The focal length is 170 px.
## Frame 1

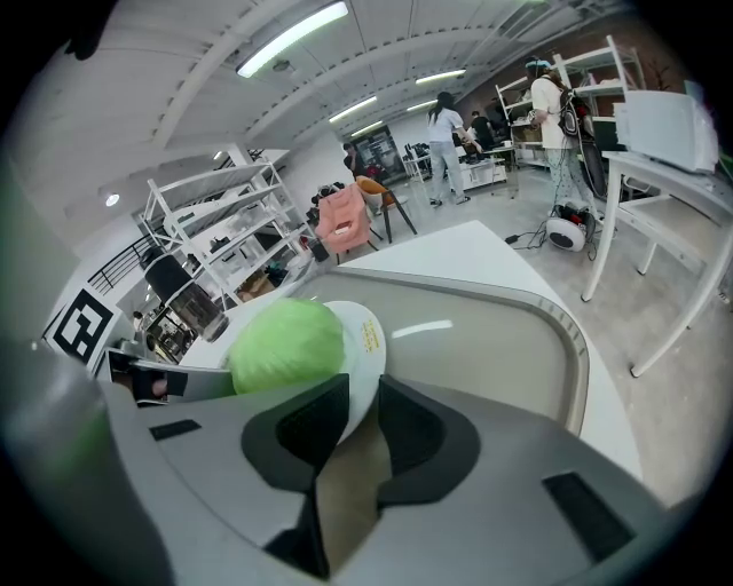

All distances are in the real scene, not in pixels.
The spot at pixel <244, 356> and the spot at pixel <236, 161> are 3.97 m apart.
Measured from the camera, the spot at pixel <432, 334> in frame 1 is 0.13 m away.
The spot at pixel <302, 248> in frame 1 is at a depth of 3.33 m.
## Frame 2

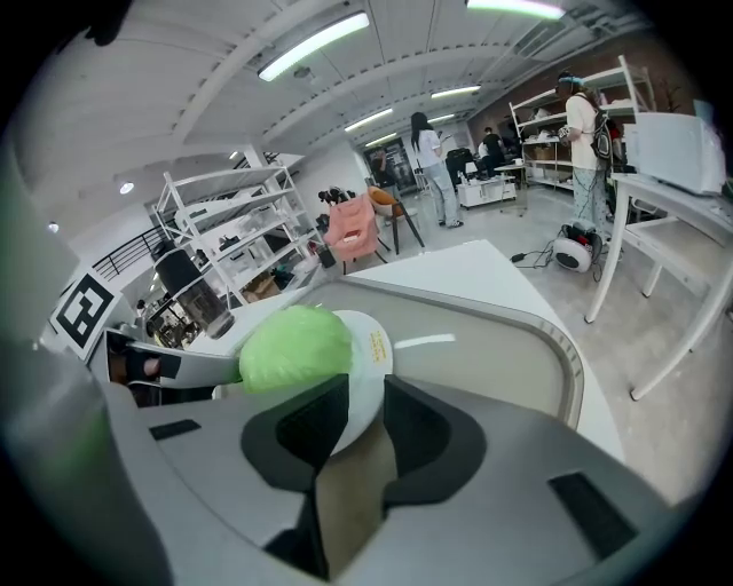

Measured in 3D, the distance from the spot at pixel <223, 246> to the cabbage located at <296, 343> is 2.10 m.
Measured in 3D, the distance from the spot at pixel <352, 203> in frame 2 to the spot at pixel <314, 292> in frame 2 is 2.24 m.
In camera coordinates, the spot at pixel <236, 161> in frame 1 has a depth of 2.31 m.
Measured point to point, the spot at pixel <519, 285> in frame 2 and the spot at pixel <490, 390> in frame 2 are 0.12 m apart.
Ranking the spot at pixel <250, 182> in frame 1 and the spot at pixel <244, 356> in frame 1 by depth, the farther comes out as the spot at pixel <250, 182> in frame 1.
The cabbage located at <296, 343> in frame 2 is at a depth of 0.11 m.
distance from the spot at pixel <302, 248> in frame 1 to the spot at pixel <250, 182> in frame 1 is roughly 1.64 m
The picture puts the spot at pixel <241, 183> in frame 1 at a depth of 2.32 m.
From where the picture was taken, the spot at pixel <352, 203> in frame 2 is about 2.21 m away.
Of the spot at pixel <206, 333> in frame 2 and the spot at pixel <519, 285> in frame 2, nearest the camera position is the spot at pixel <519, 285> in frame 2.
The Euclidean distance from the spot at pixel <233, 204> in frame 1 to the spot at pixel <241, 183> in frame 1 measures 1.12 m.
